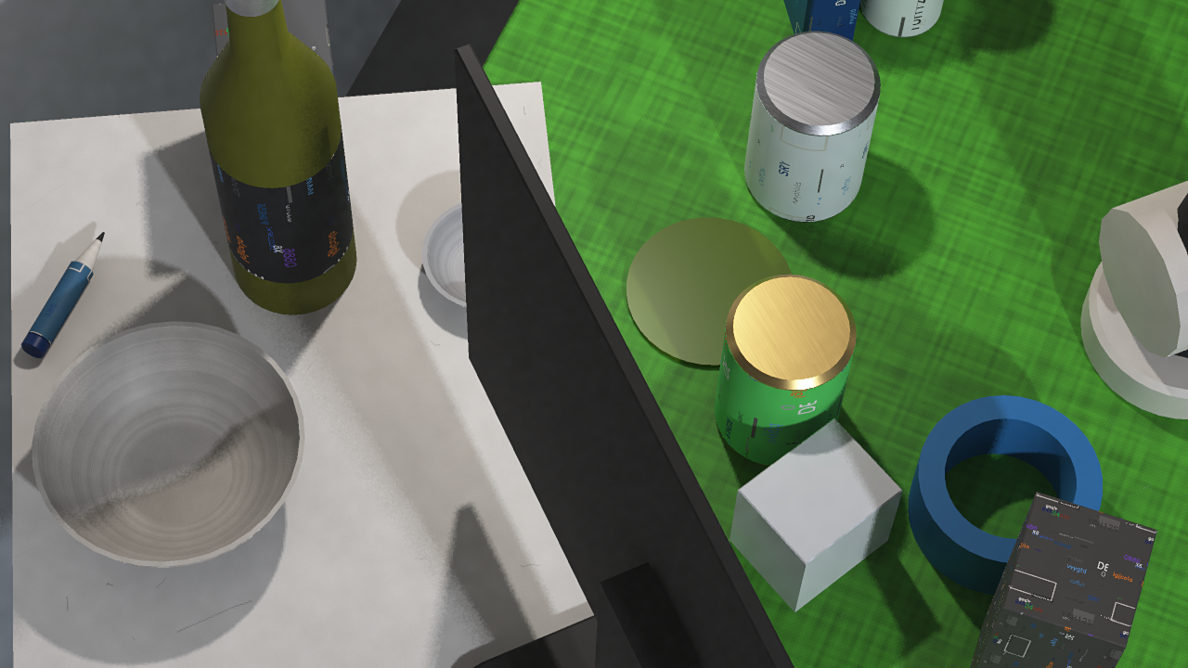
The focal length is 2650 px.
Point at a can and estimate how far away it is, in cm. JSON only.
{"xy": [782, 365], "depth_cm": 148.2}
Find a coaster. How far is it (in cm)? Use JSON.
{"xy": [696, 284], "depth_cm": 162.6}
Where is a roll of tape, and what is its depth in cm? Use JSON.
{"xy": [998, 434], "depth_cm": 155.7}
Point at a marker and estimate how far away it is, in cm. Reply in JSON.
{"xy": [61, 301], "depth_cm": 159.6}
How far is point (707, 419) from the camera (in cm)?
158.8
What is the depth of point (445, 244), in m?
1.626
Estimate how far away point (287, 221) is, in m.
1.513
